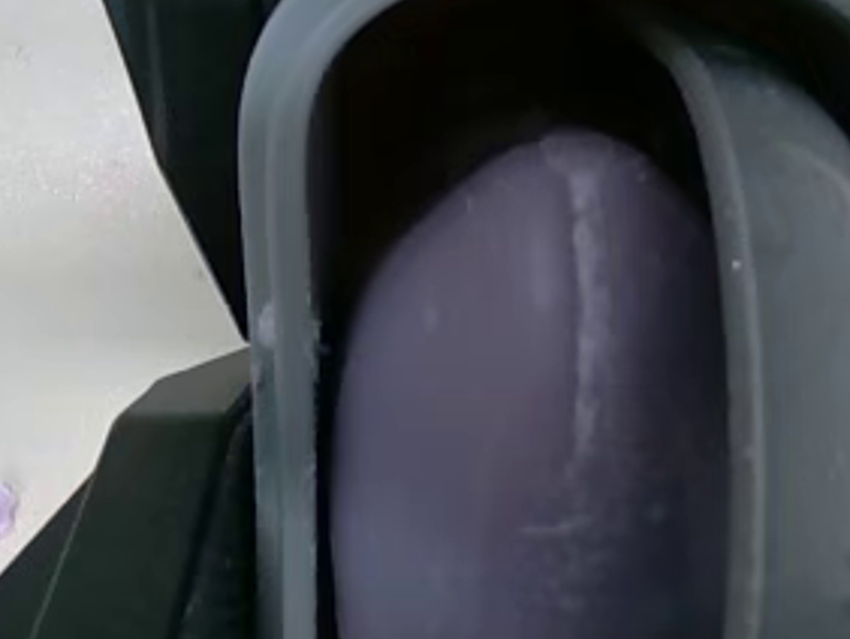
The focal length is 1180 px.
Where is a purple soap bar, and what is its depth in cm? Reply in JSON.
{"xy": [528, 435], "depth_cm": 5.7}
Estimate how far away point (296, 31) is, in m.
0.069
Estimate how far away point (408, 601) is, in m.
0.061
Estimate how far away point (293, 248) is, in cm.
6.7
